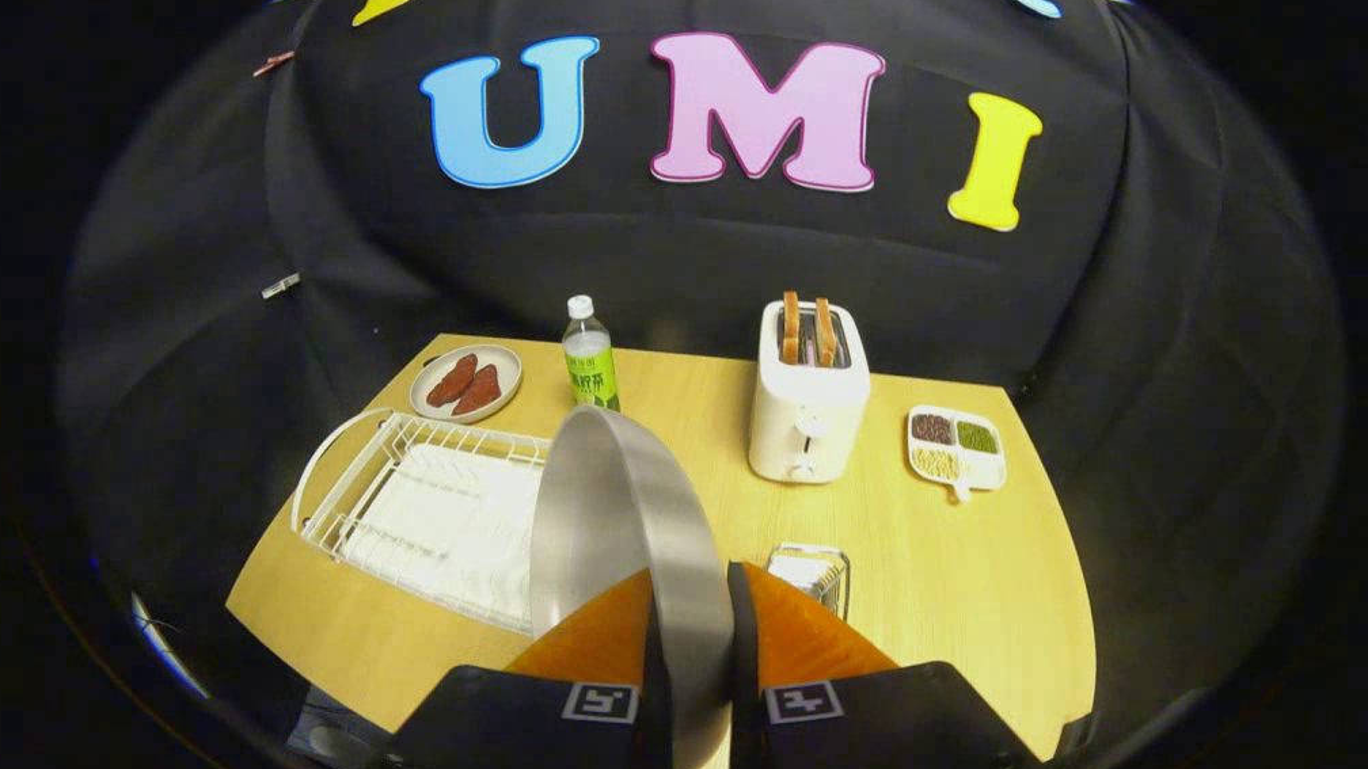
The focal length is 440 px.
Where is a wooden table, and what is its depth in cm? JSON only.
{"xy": [968, 578], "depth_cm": 38.9}
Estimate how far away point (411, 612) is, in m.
0.341
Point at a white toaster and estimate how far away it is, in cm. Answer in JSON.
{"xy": [808, 395], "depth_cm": 42.5}
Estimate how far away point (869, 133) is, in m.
0.518
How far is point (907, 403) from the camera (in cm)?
62.7
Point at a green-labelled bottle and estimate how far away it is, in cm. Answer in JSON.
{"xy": [589, 356], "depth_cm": 49.4}
